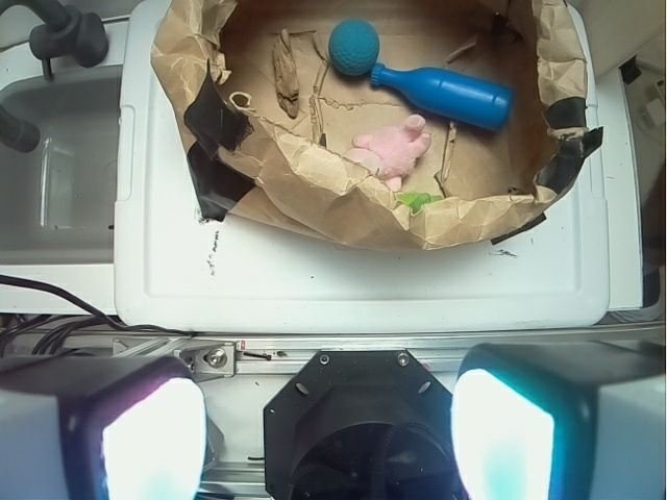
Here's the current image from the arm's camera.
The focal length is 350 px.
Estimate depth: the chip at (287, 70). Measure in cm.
Around 26 cm.
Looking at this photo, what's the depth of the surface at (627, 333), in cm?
Around 26 cm.
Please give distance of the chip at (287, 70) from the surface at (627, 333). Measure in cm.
Around 35 cm.
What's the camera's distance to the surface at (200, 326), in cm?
Around 27 cm.
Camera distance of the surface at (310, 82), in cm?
Around 28 cm.
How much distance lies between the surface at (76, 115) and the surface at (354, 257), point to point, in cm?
Around 28 cm.
